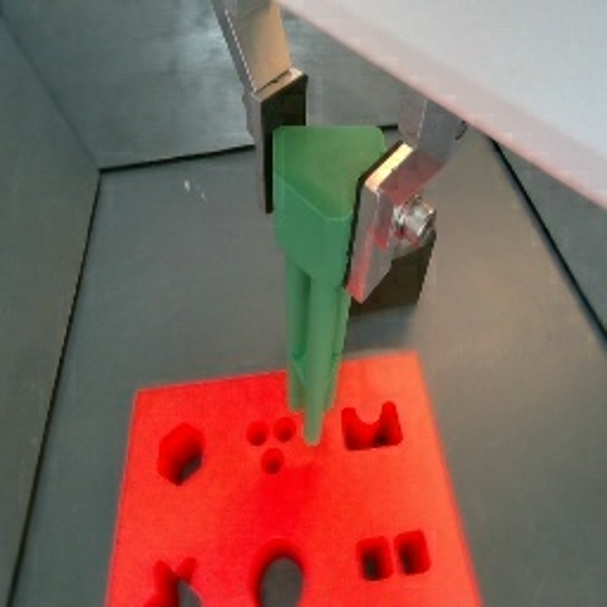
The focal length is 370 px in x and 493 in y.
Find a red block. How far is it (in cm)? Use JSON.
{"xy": [221, 484], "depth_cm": 26.2}
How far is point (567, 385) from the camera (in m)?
0.342
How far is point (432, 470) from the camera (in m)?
0.261
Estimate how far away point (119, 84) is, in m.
0.477
